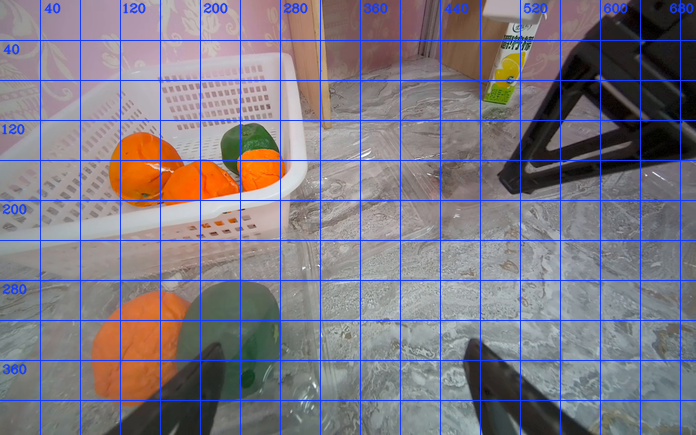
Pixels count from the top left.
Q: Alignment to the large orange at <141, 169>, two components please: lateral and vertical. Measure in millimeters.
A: 228 left; 6 up
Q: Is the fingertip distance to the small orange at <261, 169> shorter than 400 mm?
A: Yes
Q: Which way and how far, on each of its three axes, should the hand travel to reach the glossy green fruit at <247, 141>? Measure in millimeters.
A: 124 left; 25 up; 252 forward
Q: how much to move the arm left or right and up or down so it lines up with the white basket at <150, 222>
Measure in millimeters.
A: 125 left; 13 up
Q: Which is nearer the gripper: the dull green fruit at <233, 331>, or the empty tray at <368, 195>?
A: dull green fruit
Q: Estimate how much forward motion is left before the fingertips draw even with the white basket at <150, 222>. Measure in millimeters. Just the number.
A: 75
